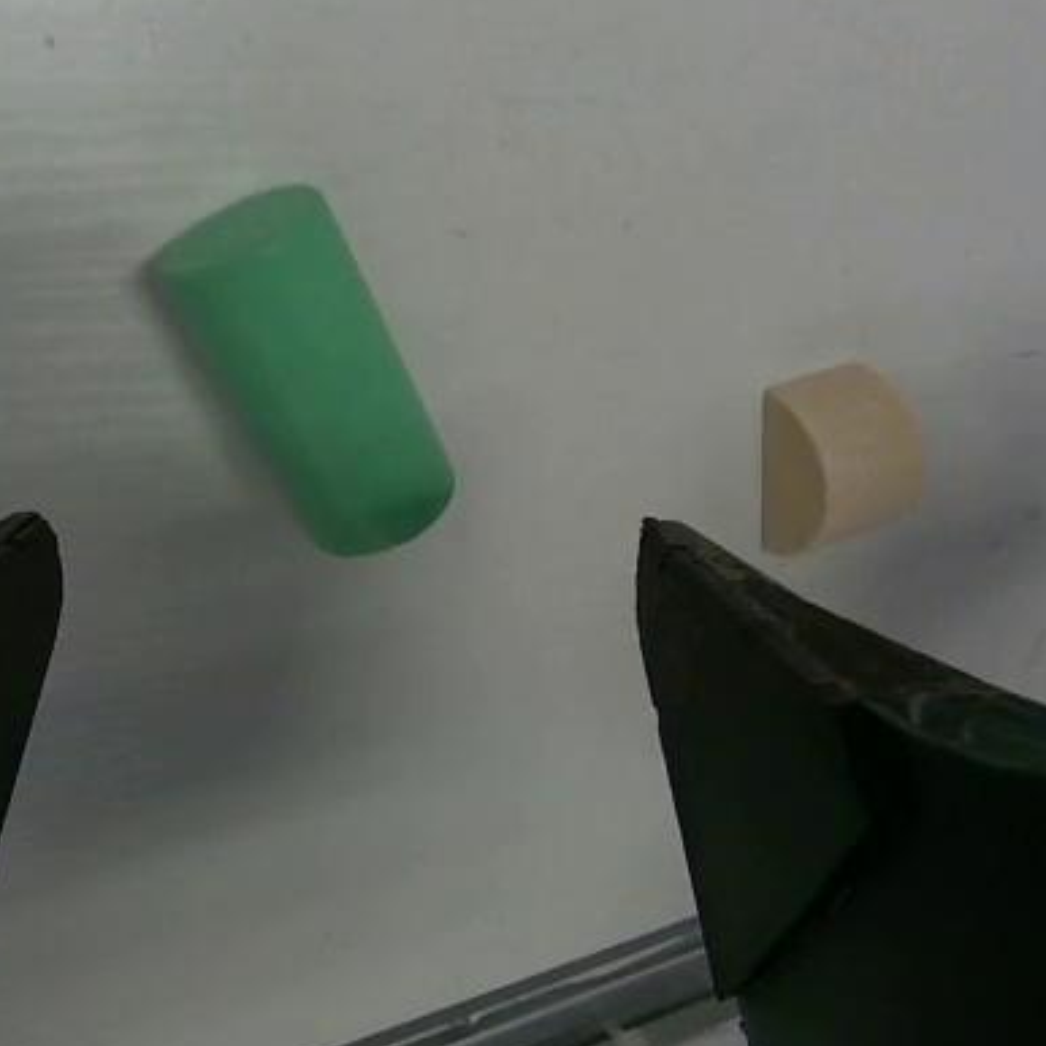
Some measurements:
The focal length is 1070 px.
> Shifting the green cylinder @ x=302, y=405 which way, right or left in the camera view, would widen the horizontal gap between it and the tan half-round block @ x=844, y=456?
left
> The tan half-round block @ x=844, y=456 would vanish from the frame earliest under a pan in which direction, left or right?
left
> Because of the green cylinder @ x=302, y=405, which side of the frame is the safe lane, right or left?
right
